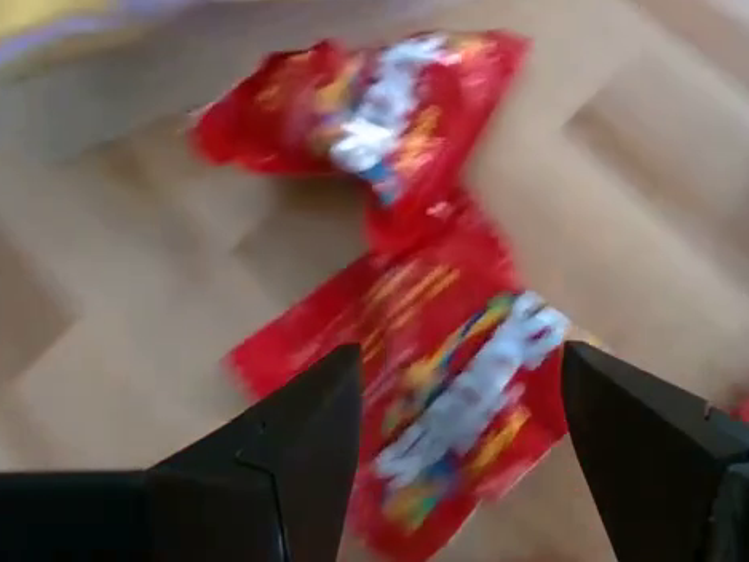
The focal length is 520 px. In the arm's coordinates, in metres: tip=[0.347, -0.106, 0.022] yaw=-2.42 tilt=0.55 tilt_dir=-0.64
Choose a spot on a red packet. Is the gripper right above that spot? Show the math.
Red packet: pixel (449, 371)
Where the gripper would land: (473, 363)
Error right in the image: about -0.006 m
Error up in the image: about -0.002 m
Image right, in the arm's axes = (cos(yaw), sin(yaw)) = (cos(-2.42), sin(-2.42)) = (-0.751, -0.661)
Image up, in the arm's axes = (-sin(yaw), cos(yaw)) = (0.661, -0.751)
Move = error right * image right + error up * image up = -0.006 * (-0.751, -0.661) + (-0.002) * (0.661, -0.751) = (0.003, 0.005) m
New position = tip + move = (0.347, -0.106) + (0.003, 0.005) = (0.350, -0.101) m
Distance to move = sqrt(0.003^2 + 0.005^2) = 0.006 m
Lined up (within 0.02 m)? 0.006 < 0.02, so yes
